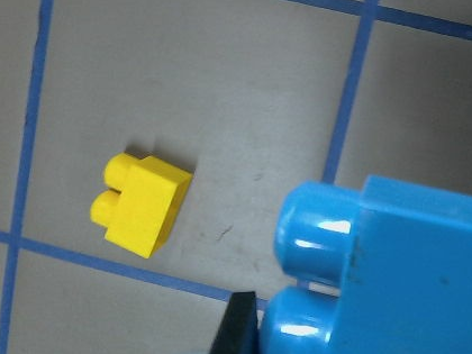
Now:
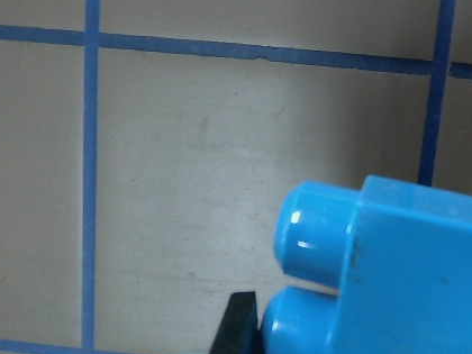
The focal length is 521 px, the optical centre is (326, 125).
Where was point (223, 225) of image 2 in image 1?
hidden
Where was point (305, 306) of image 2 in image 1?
moved
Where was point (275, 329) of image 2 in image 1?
moved
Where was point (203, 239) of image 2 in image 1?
hidden
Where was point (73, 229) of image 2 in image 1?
hidden
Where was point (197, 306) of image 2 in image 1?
hidden
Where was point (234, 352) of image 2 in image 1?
on the gripper
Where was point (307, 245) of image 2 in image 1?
moved
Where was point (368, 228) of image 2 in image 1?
moved
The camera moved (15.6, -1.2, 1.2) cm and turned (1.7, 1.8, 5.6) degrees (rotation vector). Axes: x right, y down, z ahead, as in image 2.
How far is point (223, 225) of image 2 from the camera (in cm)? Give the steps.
Same point in image 1: hidden, so can't triangulate
Depth ≈ 37.9 cm
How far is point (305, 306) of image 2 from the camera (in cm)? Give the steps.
Same point in image 1: it moved, so can't triangulate
Depth ≈ 13.6 cm
